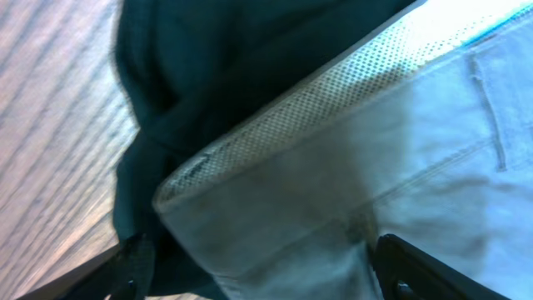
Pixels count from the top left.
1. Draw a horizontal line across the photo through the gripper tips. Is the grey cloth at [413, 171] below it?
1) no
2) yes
1
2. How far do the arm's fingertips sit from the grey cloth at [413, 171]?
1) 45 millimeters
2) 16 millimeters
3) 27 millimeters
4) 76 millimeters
4
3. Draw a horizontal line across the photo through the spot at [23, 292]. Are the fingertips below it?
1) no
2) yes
1
